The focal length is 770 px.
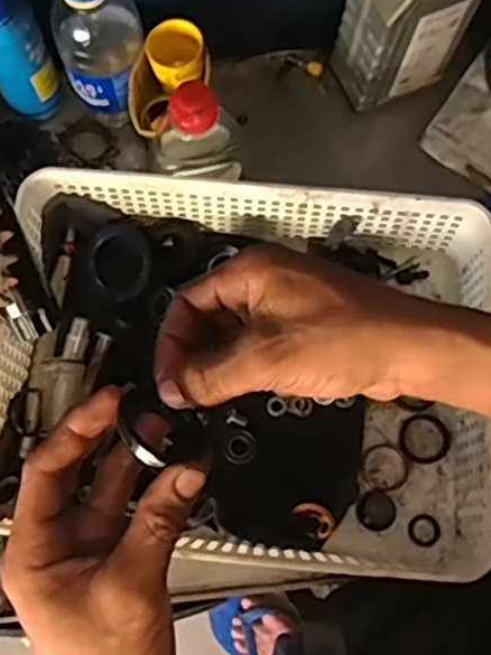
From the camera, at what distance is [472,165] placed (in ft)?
2.03

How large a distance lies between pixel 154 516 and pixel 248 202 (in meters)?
0.27

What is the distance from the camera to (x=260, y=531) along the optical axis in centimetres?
54.5

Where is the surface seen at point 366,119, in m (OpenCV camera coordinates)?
(0.100, -0.175, 0.637)

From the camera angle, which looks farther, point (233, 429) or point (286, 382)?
point (233, 429)

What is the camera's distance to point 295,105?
64.5 cm

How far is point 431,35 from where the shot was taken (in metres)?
0.55

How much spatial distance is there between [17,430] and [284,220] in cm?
24.2

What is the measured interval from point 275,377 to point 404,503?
0.775ft

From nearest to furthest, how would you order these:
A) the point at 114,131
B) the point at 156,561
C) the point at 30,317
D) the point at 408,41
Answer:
the point at 156,561 → the point at 30,317 → the point at 408,41 → the point at 114,131

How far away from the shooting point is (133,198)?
0.55m

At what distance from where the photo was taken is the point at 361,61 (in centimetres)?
56.9

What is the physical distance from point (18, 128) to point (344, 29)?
269 millimetres

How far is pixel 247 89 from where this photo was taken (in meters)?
0.64

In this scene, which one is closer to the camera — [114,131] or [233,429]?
[233,429]

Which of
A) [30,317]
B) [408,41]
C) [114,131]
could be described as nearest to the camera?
[30,317]

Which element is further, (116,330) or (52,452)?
(116,330)

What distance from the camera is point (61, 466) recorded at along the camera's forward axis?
0.36m

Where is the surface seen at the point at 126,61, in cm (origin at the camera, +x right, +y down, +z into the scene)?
(-8.5, -19.0, 53.2)

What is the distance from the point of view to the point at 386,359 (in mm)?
349

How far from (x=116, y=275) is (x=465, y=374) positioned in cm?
31.1

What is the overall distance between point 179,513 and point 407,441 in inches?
9.99

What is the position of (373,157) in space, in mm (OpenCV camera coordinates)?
(109, -146, 653)
